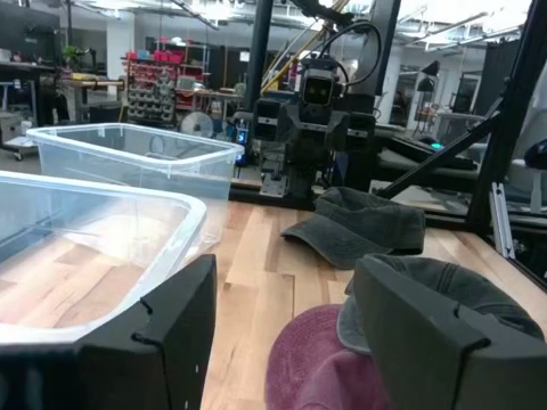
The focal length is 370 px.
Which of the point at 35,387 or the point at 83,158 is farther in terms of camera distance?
the point at 83,158

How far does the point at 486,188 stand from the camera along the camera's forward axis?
2.467ft

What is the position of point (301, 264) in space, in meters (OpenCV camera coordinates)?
(0.042, 0.092, 0.570)

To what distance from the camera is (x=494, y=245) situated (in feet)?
2.399

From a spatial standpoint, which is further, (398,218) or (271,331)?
(398,218)

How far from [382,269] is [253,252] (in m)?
0.492

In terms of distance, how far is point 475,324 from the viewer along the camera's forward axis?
0.069m

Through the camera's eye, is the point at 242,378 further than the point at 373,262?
Yes

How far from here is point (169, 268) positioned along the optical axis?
0.196 metres

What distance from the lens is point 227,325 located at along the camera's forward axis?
0.405 m

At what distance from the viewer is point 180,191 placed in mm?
430

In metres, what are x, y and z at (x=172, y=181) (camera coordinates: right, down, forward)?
(-0.113, -0.026, 0.410)

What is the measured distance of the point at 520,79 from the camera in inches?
27.45

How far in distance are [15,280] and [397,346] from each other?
45.6 cm

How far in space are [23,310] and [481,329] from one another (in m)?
0.422

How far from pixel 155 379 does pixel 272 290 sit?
44.4 cm

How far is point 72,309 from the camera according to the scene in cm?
37.6
